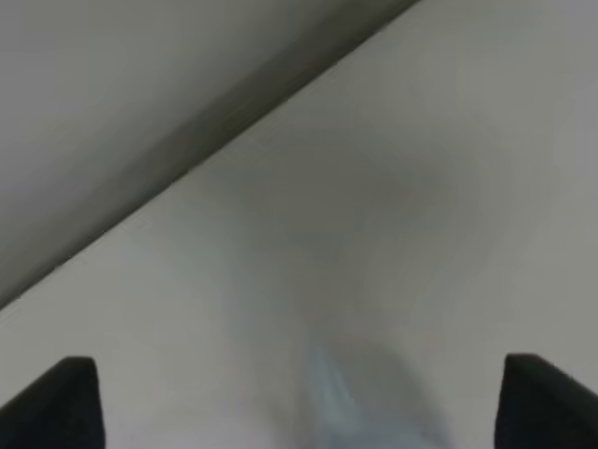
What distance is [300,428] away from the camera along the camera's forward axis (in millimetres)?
301

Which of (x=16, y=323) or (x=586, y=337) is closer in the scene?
(x=586, y=337)

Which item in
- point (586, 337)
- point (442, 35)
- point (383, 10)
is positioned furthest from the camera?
point (383, 10)

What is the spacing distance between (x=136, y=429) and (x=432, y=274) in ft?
0.544

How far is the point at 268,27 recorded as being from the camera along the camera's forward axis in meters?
0.358

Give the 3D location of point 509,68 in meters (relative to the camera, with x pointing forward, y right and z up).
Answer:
(0.321, 0.106, 0.078)

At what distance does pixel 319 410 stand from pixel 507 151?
0.154 metres

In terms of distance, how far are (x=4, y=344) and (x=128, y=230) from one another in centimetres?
9.3

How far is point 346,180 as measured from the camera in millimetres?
327

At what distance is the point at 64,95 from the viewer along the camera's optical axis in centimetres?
31.4

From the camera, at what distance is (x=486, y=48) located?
1.070 ft

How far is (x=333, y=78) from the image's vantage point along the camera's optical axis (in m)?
0.343

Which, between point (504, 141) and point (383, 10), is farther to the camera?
point (383, 10)

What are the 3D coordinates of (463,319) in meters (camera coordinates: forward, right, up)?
(0.296, 0.076, -0.044)

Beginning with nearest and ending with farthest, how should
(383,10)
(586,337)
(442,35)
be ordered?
(586,337) < (442,35) < (383,10)

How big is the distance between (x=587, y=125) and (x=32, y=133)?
27.4cm

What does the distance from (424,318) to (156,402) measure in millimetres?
140

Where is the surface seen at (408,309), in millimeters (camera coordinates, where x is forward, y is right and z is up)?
(303, 52, -40)

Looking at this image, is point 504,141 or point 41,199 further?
point 41,199

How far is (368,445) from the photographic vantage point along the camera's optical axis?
0.958 feet

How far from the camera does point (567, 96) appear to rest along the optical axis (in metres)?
0.310

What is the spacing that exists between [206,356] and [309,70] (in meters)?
0.193

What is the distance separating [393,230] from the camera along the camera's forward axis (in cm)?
31.4
